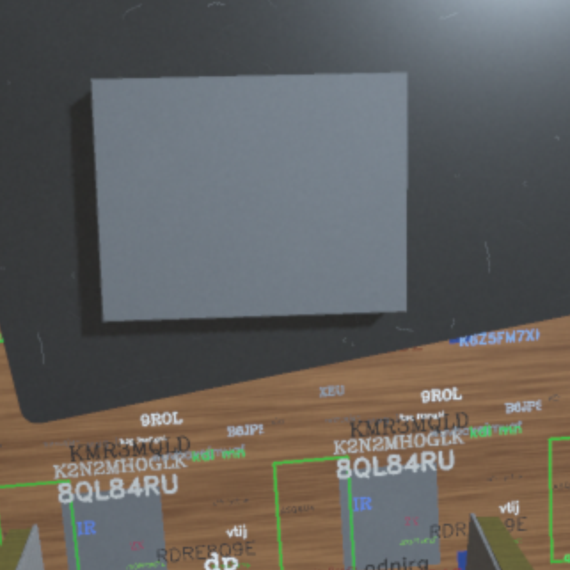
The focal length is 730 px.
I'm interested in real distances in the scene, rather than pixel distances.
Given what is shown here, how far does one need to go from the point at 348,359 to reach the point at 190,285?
0.334 feet

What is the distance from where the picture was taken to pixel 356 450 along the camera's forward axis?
1.374 feet

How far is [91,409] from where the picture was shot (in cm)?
39.8

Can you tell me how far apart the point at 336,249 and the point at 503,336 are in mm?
115

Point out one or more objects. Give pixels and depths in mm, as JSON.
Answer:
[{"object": "box", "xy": [251, 196], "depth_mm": 363}]

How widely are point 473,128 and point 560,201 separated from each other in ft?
0.21

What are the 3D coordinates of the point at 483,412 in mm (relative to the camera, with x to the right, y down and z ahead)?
(111, 72, 423)

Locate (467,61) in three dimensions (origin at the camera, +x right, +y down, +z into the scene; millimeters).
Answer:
(96, -118, 389)

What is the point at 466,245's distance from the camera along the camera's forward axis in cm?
40.6

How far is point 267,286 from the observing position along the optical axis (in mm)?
372

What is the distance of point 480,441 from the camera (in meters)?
0.43

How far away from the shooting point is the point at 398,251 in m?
0.38

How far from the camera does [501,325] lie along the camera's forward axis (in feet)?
1.36

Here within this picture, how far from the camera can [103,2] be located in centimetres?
36.4
